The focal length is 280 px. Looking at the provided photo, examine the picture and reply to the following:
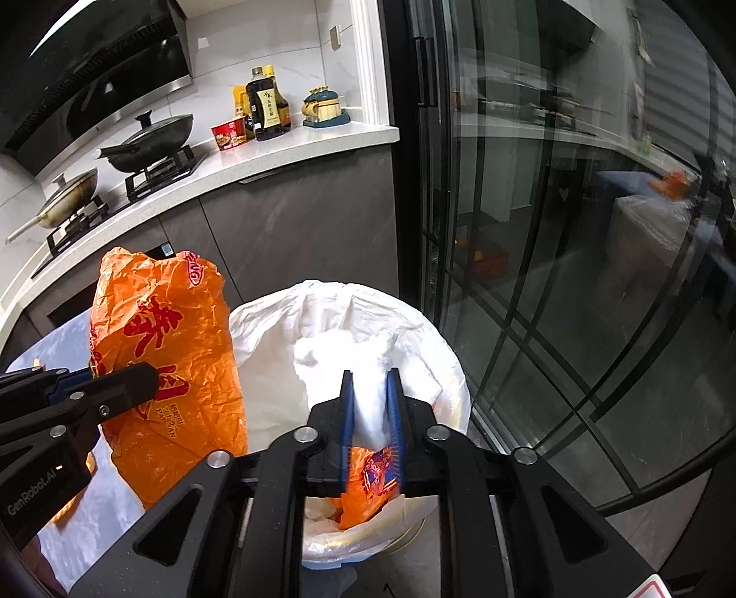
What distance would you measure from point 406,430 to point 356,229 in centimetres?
75.8

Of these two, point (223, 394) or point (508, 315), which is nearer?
point (223, 394)

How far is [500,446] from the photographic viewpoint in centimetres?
74.2

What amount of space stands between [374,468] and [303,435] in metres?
0.21

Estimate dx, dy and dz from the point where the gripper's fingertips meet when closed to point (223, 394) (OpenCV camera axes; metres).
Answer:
(-0.078, 0.008, 0.002)

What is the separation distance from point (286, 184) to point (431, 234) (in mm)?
468

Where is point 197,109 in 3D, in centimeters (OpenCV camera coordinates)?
(-68.0, -78.8, 76.2)

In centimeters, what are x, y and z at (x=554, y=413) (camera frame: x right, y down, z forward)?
(39.7, 22.4, 49.1)

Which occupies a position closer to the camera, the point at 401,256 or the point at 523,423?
the point at 523,423

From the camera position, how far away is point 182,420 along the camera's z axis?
11.3 centimetres

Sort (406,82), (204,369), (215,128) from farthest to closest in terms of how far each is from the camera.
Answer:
1. (215,128)
2. (406,82)
3. (204,369)

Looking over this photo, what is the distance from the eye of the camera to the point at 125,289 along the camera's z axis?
91mm

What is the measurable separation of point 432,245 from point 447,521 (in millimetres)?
892

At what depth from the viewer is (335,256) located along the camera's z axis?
0.82 meters

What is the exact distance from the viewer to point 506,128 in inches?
15.05

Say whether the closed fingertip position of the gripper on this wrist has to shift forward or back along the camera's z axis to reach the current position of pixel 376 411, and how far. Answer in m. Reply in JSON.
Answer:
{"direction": "back", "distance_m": 0.020}

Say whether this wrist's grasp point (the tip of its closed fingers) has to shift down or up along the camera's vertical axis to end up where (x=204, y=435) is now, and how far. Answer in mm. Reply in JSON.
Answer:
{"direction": "down", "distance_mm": 30}

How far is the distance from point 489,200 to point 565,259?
0.683ft

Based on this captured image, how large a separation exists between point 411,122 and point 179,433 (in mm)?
809

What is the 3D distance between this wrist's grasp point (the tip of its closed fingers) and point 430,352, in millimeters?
114

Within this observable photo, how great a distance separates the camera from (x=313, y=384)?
5.51 inches

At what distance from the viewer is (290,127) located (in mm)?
939

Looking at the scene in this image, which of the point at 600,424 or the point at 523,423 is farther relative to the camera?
the point at 523,423

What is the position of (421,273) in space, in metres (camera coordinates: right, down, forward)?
(0.182, -0.128, 1.004)

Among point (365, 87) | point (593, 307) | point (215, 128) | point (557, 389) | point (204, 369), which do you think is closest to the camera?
point (204, 369)

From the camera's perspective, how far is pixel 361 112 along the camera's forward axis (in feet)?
2.33

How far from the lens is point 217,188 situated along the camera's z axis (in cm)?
55.9
